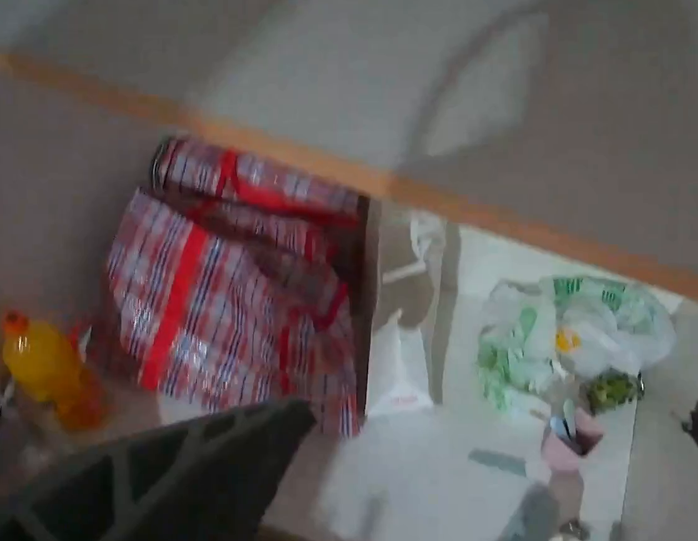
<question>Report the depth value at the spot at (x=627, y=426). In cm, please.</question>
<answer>Depth: 99.4cm.</answer>
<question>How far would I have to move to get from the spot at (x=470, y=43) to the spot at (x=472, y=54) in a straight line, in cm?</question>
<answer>1.2cm</answer>
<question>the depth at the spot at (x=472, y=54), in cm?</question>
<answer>That's 32.9cm.</answer>
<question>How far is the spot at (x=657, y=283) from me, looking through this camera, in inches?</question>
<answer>Estimated at 9.6in.</answer>
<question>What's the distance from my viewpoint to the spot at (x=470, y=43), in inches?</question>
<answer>Roughly 13.3in from the viewpoint.</answer>
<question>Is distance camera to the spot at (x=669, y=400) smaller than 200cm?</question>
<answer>Yes.</answer>
